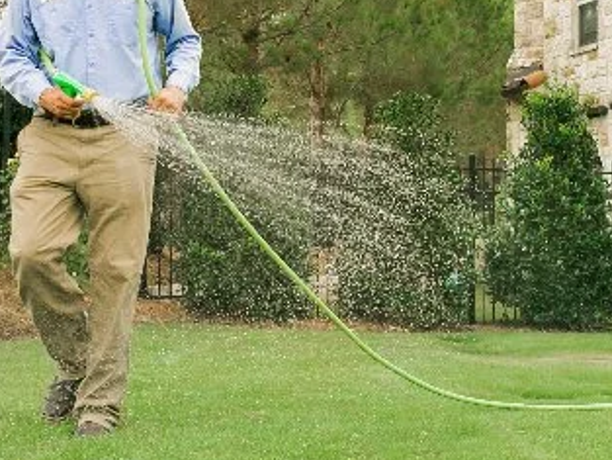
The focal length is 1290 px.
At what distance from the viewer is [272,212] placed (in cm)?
1022

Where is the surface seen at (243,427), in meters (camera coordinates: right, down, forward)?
(-0.20, 0.63, 4.15)

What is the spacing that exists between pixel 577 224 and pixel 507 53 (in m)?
15.5

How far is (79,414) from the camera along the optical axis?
4212mm

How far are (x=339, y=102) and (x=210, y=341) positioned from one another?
15005 mm

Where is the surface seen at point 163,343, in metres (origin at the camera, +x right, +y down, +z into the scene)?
(-0.87, 0.69, 8.01)

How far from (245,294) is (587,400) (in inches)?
207

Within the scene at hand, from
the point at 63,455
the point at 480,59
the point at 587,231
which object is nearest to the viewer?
the point at 63,455

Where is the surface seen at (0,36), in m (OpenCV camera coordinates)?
(-1.05, -0.67, 4.45)

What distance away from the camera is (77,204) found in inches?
173

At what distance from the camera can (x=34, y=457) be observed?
367 cm

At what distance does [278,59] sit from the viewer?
19.4 meters

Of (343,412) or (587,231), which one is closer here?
(343,412)

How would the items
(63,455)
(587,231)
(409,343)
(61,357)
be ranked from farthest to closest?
(587,231)
(409,343)
(61,357)
(63,455)

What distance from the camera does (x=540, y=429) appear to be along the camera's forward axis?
4.09 meters

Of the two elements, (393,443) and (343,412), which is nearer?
(393,443)

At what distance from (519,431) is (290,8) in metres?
14.4

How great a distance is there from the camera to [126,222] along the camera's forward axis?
14.1ft

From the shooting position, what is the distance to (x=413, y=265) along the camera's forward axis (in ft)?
33.7

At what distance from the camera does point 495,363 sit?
23.0 feet

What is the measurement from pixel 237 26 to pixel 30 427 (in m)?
13.0

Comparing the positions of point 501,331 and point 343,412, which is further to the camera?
point 501,331

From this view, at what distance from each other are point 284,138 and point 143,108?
6486mm
